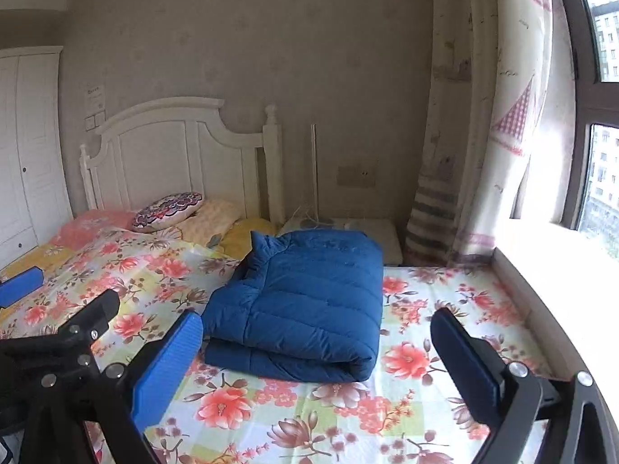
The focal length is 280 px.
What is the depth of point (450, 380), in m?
0.350
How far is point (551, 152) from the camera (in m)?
0.683
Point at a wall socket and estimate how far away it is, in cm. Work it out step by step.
Pixel: (351, 174)
Edge pixels: (337, 175), (376, 176)
Size in pixels = √((376 - 337)² + (176 - 175)²) = 39 px
Actual size ≈ 18.4 cm
Distance = focal length · actual size / size in pixels = 280 · 18.4 / 39 = 132.1 cm
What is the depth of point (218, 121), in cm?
122.9
